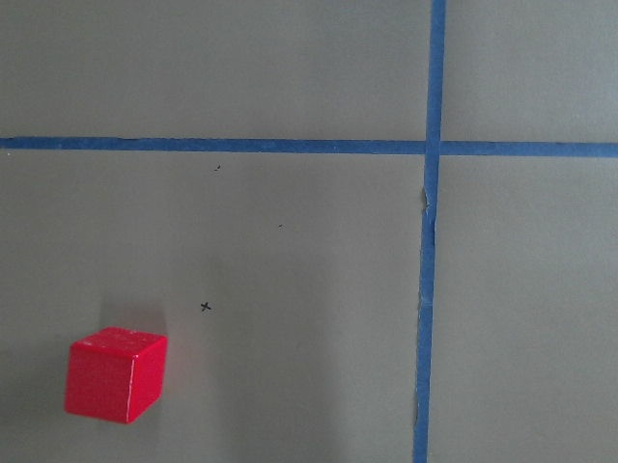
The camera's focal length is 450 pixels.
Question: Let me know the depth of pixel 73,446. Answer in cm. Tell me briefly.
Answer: It's about 36.2 cm away.

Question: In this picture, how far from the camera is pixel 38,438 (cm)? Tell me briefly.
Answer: Depth: 36.5 cm.

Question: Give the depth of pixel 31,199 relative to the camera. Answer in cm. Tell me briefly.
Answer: I'd estimate 35.9 cm.

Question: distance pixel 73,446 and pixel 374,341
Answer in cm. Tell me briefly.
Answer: My estimate is 25.9 cm.

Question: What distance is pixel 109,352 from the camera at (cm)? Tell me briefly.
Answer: Somewhere near 30.3 cm.

